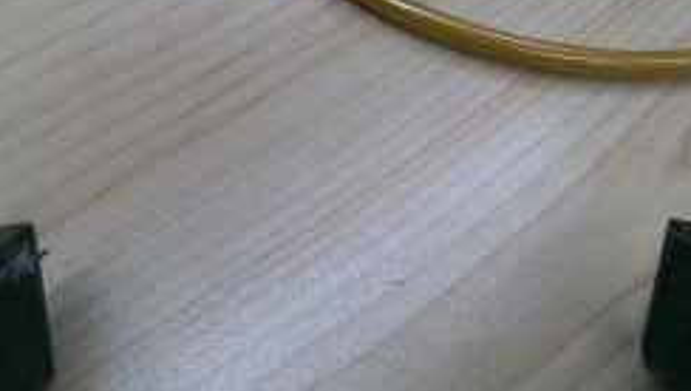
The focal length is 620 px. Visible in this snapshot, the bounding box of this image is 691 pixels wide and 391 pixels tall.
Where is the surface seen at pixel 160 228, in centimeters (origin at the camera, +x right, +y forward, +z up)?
(-3.5, 11.2, -0.6)

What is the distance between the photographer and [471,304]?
0.11m

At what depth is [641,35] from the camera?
0.14 meters

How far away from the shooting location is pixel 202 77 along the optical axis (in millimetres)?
128

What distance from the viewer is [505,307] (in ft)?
0.36

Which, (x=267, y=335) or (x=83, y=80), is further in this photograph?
(x=83, y=80)

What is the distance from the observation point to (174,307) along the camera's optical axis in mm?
105

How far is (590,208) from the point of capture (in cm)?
12.2

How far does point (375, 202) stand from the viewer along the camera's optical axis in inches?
4.67

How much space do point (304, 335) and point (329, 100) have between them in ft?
0.16

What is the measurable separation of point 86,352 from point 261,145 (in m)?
0.05

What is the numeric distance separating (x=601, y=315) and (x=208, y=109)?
83 millimetres

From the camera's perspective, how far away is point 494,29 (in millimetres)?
141

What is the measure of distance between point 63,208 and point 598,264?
10.0cm

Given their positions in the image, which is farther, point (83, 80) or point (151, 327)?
point (83, 80)

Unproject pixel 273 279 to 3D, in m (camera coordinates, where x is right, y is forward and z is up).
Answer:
(-0.013, 0.109, -0.015)

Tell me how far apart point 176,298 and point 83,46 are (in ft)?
0.20

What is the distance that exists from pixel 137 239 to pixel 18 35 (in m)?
0.06

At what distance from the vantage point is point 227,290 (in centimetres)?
10.7

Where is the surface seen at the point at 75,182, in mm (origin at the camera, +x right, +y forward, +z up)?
(-52, 114, 2)

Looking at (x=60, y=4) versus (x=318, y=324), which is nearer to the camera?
(x=318, y=324)
